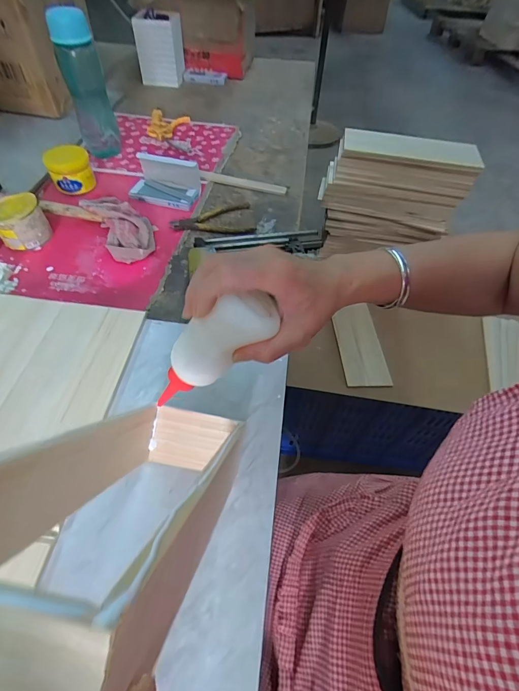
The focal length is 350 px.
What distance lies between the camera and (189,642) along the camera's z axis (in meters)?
0.28

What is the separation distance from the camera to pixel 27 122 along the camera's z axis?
2.840 ft

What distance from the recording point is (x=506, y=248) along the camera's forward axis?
32.8 cm

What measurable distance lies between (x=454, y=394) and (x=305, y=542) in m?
0.50

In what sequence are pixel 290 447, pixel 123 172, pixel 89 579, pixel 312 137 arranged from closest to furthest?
pixel 89 579 < pixel 123 172 < pixel 290 447 < pixel 312 137

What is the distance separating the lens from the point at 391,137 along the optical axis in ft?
2.46

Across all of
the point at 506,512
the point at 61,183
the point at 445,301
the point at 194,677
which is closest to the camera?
the point at 506,512

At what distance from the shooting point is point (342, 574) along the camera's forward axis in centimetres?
32.5

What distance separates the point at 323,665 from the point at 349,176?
30.99 inches

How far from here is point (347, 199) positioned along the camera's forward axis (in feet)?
2.55

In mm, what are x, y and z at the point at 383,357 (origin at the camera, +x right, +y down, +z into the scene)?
(265, 27, 747)

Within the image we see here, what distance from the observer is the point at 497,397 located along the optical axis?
0.21 metres

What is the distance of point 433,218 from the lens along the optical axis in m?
0.78

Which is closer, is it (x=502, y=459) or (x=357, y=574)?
(x=502, y=459)

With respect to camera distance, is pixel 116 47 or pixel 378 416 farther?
pixel 116 47

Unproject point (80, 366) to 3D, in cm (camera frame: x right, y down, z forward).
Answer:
(-22.3, 2.6, 43.3)

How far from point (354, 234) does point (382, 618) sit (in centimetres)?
75.4

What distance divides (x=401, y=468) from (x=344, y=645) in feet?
2.75

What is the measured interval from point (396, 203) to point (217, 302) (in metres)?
0.67

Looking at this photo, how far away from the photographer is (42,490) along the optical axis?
0.20m

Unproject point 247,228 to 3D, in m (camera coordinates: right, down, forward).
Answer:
(-0.021, -0.209, 0.623)

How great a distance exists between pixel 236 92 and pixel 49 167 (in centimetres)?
65.8

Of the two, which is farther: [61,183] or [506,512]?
[61,183]
